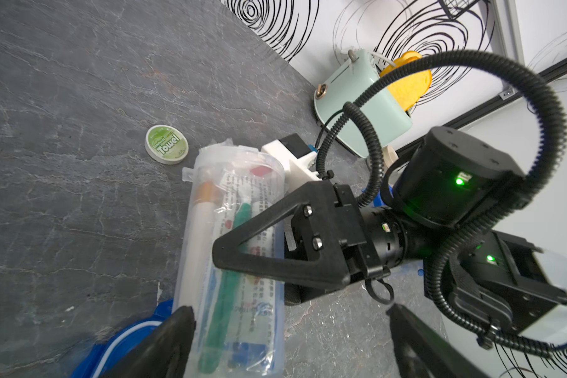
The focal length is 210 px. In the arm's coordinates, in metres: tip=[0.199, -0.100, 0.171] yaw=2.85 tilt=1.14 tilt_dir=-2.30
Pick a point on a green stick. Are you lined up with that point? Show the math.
Green stick: at (228, 275)
Spot straight below the gripper: (244, 312)
Gap right in the picture ≈ -0.011 m
Gap up in the picture ≈ 0.018 m
Picture right, in the arm's axes = (cos(yaw), sin(yaw)) = (cos(2.85), sin(2.85)) = (-0.958, 0.287)
Picture up, in the arm's axes = (-sin(yaw), cos(yaw)) = (-0.287, -0.958)
Move = gap right × picture right + gap up × picture up = -0.011 × (-0.958, 0.287) + 0.018 × (-0.287, -0.958) = (0.005, -0.020) m
Target = tip + move = (0.199, -0.100) + (0.005, -0.020) = (0.204, -0.120) m
Distance to move = √(0.005² + (-0.020)²) = 0.021 m
Lined up (within 0.02 m)? 0.021 ≥ 0.02, so no
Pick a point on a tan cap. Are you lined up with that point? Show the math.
Tan cap: at (205, 192)
Spot straight below the gripper: (244, 312)
Gap right in the picture ≈ -0.026 m
Gap up in the picture ≈ 0.072 m
Picture right, in the arm's axes = (cos(yaw), sin(yaw)) = (cos(2.85), sin(2.85)) = (-0.958, 0.287)
Picture up, in the arm's axes = (-sin(yaw), cos(yaw)) = (-0.287, -0.958)
Move = gap right × picture right + gap up × picture up = -0.026 × (-0.958, 0.287) + 0.072 × (-0.287, -0.958) = (0.004, -0.076) m
Target = tip + move = (0.199, -0.100) + (0.004, -0.076) = (0.203, -0.176) m
Distance to move = √(0.004² + (-0.076)²) = 0.076 m
Lined up (within 0.02 m)? 0.076 ≥ 0.02, so no
